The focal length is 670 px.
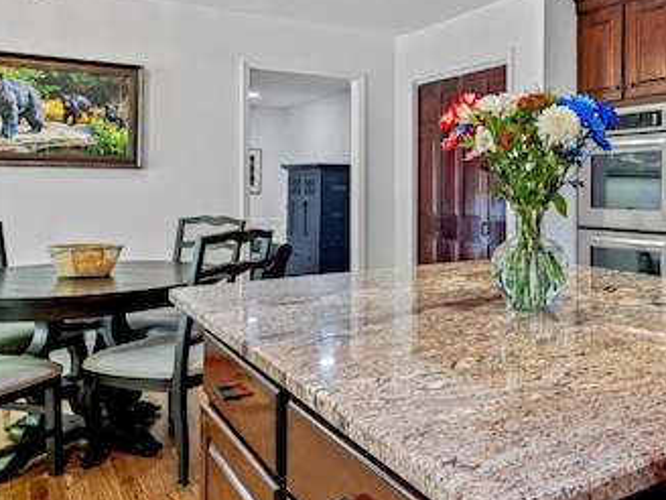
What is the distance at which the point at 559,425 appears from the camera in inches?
32.7

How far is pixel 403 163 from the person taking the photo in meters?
5.41

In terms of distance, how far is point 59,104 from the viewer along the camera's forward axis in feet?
14.4

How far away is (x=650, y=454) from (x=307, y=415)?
545mm

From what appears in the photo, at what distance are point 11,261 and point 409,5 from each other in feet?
9.65

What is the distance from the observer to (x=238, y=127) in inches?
191

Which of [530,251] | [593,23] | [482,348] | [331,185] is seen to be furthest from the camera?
[331,185]

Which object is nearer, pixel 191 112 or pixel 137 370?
pixel 137 370

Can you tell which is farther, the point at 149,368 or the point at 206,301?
the point at 149,368

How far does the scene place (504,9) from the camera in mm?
4253

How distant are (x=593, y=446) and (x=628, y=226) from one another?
326 centimetres

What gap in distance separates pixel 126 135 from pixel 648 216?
328 cm

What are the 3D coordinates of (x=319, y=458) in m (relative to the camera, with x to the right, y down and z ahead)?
(-0.01, 0.32, 1.06)

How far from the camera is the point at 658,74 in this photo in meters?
3.49

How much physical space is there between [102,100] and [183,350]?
229 centimetres

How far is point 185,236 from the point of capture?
465 cm

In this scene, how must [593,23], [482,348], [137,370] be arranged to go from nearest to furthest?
[482,348] → [137,370] → [593,23]

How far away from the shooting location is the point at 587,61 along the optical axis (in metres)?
3.97

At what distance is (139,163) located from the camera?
4607 millimetres

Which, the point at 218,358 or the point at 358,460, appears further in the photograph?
the point at 218,358

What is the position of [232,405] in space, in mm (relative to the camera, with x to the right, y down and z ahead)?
(-201, 323, 1485)

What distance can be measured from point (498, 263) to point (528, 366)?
0.58 meters

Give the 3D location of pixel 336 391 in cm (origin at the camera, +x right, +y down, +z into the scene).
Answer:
(1, 21, 101)
